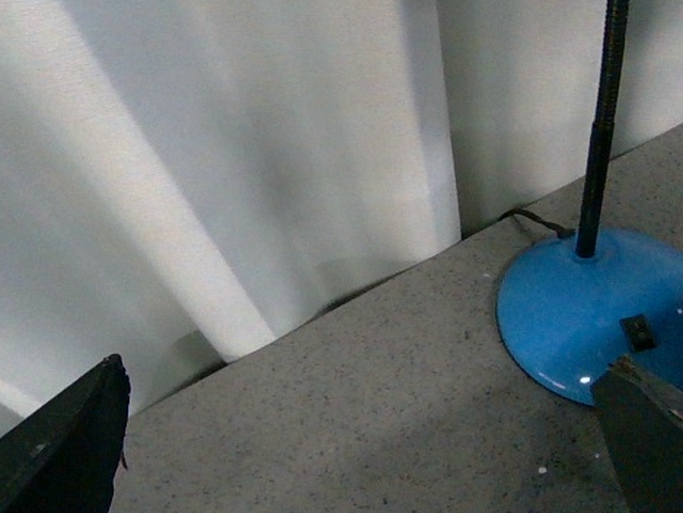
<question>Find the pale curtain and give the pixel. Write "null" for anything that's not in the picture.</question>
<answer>[136, 86]</answer>
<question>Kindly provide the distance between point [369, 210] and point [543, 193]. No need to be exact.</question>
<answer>Around 159 millimetres.</answer>
